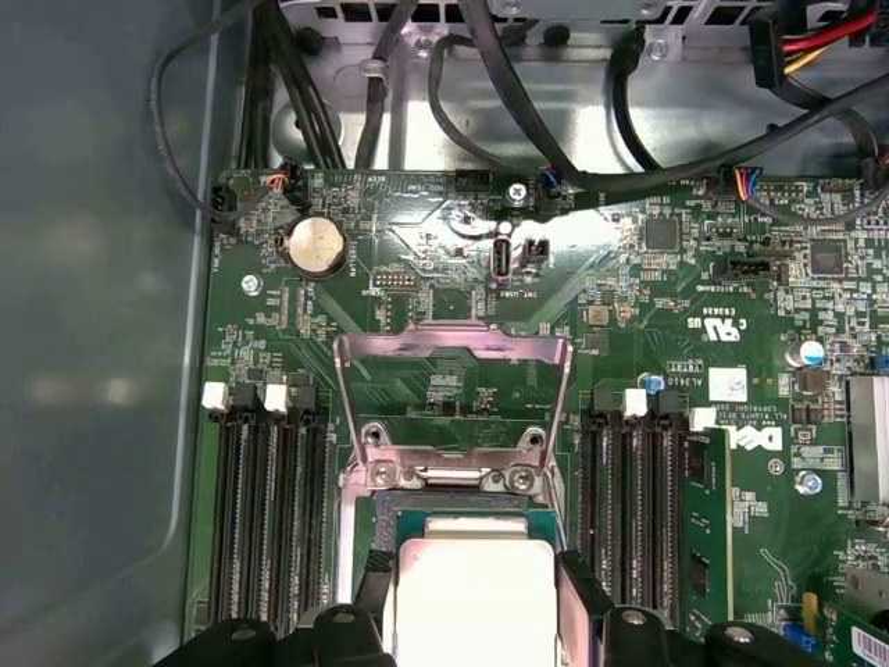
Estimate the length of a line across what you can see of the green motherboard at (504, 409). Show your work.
Physical size ≈ 21.7 cm
Edge pixels: (205, 395), (849, 426)
Size in pixels = sqrt((849 - 205)^2 + (426 - 395)^2) = 645 px
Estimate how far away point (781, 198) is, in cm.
19.6
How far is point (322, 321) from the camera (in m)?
0.20
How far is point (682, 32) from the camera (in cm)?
21.1
